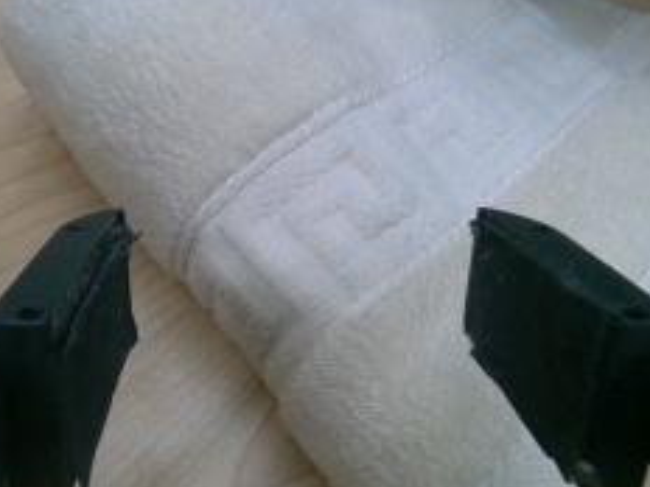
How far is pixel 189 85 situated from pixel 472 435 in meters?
0.103

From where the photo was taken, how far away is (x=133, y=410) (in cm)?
15.4

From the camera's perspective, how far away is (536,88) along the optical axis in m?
0.191

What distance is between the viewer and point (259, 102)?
0.150 metres

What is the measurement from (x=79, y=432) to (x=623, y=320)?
65 millimetres

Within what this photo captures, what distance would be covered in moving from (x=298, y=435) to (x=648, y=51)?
17.5cm

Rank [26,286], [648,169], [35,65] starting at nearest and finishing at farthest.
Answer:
[26,286] < [35,65] < [648,169]

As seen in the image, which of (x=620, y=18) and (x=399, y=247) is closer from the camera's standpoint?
(x=399, y=247)

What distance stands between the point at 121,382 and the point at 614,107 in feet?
0.537

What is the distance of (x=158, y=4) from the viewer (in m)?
0.154

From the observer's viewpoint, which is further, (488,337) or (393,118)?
(393,118)

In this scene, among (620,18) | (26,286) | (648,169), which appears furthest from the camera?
(620,18)

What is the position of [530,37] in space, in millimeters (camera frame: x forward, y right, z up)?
(205, 65, 67)

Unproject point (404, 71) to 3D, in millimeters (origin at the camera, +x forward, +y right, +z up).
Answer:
(178, 22, 50)

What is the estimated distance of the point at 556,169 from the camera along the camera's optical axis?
17.5 cm

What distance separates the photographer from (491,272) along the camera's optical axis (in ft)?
0.321

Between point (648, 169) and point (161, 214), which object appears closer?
point (161, 214)

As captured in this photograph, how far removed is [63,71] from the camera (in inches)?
6.13

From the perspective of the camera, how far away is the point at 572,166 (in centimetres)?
17.8

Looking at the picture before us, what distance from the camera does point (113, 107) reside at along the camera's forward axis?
0.491 ft

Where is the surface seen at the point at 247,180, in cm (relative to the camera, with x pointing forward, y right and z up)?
(14.5, -1.9, 1.5)

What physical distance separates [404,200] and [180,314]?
0.231 feet

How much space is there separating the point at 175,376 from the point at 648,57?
18.5 cm
